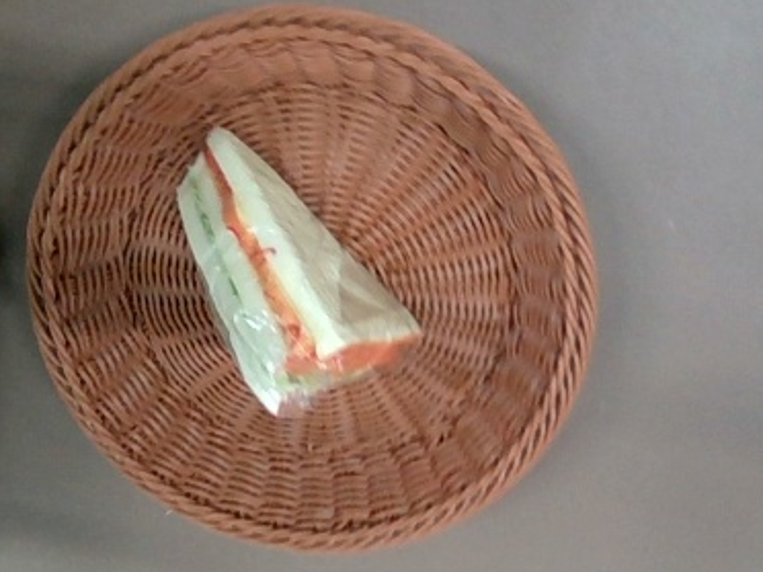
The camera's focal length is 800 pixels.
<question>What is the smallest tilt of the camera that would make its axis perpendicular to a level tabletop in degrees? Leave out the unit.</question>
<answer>17</answer>
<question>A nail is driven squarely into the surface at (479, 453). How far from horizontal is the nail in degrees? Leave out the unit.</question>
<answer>29</answer>
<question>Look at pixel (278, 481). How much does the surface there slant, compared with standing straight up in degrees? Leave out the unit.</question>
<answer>34</answer>
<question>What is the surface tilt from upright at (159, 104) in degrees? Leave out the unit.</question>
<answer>29</answer>
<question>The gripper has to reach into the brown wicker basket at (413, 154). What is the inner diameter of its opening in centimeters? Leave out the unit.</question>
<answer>27</answer>
